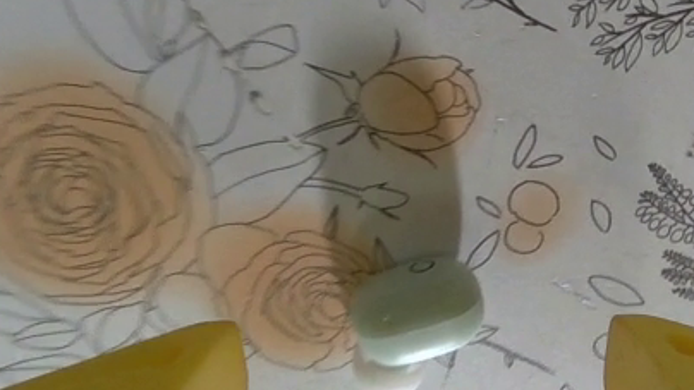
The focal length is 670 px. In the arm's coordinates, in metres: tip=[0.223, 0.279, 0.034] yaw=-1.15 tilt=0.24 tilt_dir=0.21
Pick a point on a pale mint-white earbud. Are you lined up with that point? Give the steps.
Pale mint-white earbud: at (416, 311)
Going straight down, the gripper lands at: (422, 308)
Offset right in the image ~ 0.000 m
Offset up in the image ~ -0.001 m
Image right, in the arm's axes = (cos(yaw), sin(yaw)) = (cos(-1.15), sin(-1.15)) = (0.408, -0.913)
Image up, in the arm's axes = (-sin(yaw), cos(yaw)) = (0.913, 0.408)
Move = offset right * image right + offset up * image up = 0.000 * (0.408, -0.913) + (-0.001) * (0.913, 0.408) = (-0.001, 0.000) m
Goal = tip + move = (0.223, 0.279) + (-0.001, 0.000) = (0.222, 0.279) m
Distance to move = sqrt((-0.001)**2 + 0.000**2) = 0.001 m
Lined up (within 0.02 m)? 0.001 < 0.02, so yes
